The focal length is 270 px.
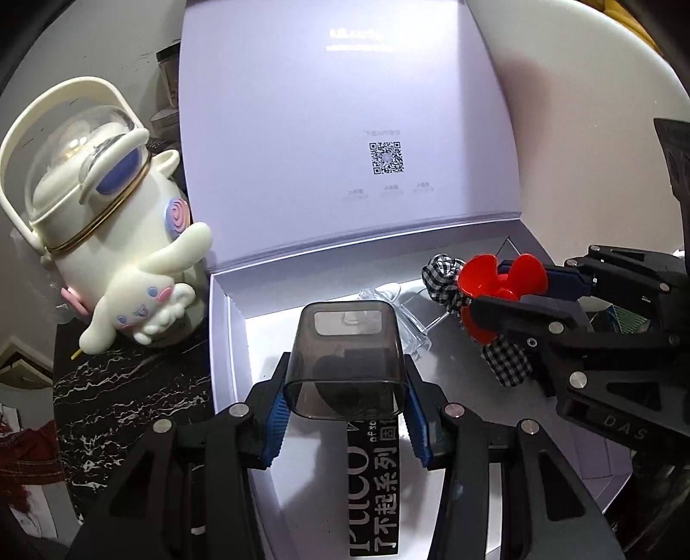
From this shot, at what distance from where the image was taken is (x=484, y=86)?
128 millimetres

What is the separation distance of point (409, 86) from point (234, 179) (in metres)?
0.12

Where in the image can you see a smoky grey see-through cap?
(347, 366)

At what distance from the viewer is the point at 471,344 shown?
0.17 m

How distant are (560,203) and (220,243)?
0.24 m

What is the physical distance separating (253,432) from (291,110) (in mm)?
149

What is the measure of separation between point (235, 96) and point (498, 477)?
0.922 feet

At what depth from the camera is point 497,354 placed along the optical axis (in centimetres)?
13.6

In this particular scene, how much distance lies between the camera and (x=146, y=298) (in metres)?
0.10

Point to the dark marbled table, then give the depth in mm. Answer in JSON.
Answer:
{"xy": [129, 396], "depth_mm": 146}

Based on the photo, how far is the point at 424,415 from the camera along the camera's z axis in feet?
0.24

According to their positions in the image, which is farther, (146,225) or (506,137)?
(506,137)

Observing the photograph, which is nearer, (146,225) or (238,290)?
(146,225)

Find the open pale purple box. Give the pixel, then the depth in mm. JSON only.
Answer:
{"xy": [224, 327], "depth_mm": 135}

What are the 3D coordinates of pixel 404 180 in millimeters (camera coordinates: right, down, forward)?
(35, -64, 142)

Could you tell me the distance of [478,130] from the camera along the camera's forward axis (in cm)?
13.8

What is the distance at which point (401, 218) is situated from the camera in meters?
0.15

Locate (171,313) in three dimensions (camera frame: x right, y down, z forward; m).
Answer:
(-0.091, 0.012, 0.118)

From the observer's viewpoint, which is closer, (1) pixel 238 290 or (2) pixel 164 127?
(1) pixel 238 290

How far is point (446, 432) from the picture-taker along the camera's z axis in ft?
0.23
